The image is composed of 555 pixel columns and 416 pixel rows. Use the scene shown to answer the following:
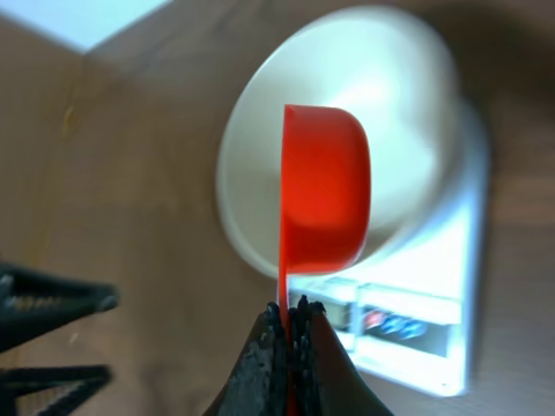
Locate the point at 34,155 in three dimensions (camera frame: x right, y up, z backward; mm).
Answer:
(-522, 113, -803)

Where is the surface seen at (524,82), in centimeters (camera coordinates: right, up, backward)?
(16.8, 8.5, -25.0)

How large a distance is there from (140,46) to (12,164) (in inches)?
14.92

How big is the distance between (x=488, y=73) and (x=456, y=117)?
12.5 cm

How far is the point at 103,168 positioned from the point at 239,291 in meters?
0.429

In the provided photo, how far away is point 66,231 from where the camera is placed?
0.739m

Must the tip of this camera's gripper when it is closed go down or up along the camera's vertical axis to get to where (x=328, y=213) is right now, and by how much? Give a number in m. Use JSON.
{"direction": "up", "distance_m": 0.033}

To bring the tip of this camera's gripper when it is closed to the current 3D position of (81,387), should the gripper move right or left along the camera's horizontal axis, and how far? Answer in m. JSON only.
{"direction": "left", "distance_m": 0.136}

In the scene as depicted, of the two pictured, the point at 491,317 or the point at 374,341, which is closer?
the point at 491,317

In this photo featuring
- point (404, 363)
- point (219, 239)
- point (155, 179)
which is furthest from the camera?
point (155, 179)

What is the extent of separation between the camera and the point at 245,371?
0.229 feet

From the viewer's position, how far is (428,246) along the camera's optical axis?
0.819 feet

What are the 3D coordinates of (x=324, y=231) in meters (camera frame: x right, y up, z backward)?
(0.013, -0.007, -0.106)

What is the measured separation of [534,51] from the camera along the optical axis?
25.0 centimetres

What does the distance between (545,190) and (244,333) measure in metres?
0.282

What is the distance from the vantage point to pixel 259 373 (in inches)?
2.71

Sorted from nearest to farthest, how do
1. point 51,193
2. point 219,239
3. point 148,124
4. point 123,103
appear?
1. point 219,239
2. point 148,124
3. point 123,103
4. point 51,193

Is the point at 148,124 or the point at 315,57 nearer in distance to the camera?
the point at 315,57

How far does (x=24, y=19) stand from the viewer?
769 mm

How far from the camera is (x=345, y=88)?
283mm

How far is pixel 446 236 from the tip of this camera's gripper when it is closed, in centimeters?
18.5

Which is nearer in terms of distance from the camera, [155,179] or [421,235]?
[421,235]

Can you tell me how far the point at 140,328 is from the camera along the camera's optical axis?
501 millimetres

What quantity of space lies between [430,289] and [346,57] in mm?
168

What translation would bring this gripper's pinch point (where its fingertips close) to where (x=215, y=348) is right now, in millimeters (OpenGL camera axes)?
(-66, -115, -304)

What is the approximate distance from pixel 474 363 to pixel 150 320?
38.6 cm

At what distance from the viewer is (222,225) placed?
0.428 metres
